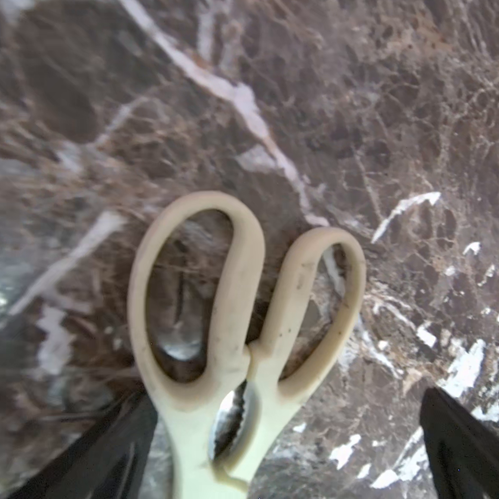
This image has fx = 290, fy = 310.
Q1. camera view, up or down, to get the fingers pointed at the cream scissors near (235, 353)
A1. up

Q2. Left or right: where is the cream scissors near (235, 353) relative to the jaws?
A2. left

